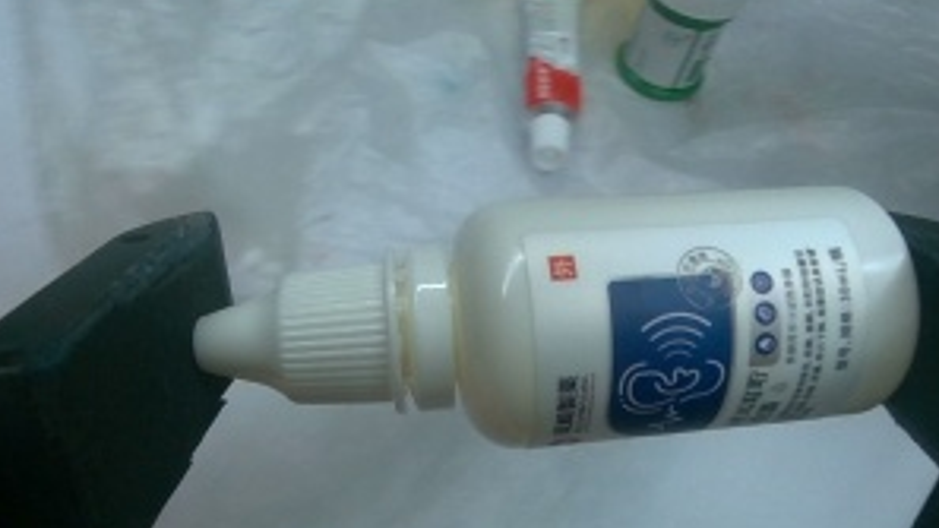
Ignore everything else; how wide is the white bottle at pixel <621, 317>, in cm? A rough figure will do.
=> 3
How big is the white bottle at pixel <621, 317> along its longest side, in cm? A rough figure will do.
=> 8
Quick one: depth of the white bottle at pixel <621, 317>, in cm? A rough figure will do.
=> 7
